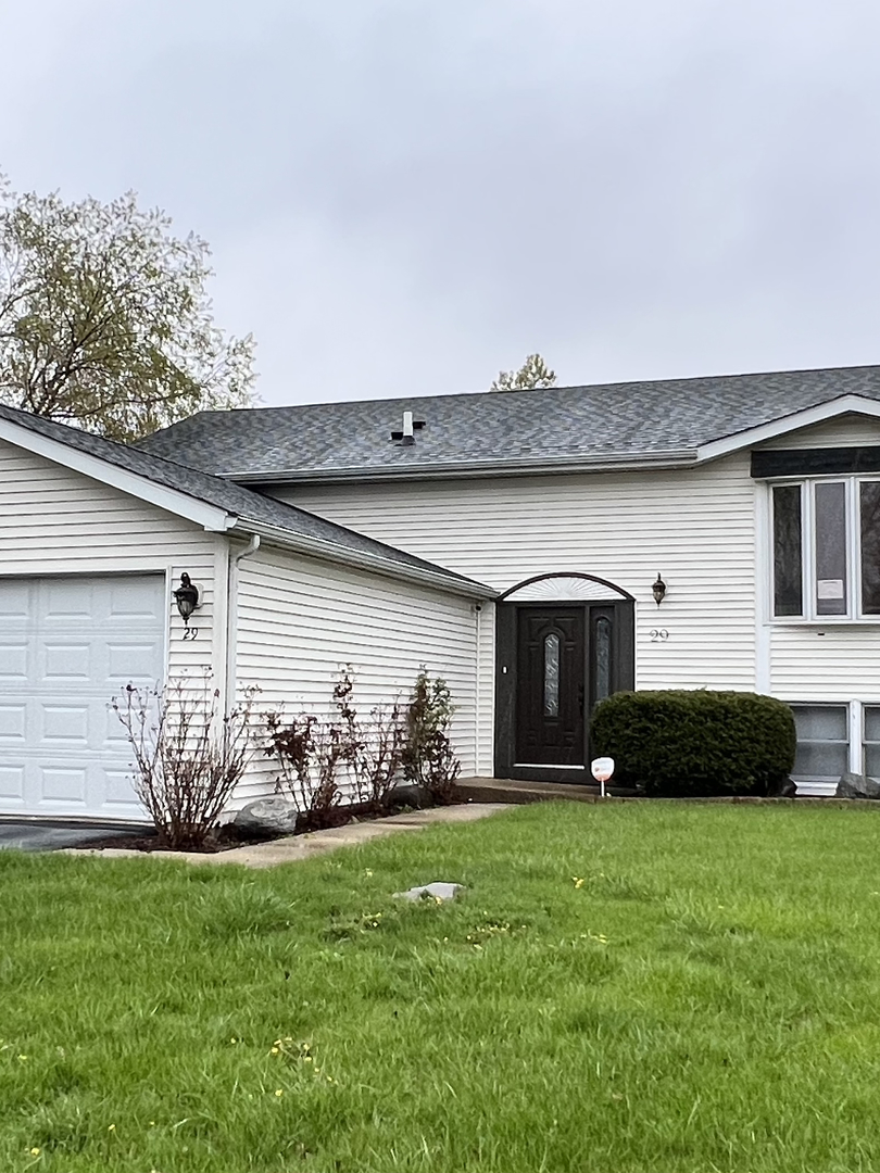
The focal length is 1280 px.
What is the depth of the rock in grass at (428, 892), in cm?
668.8
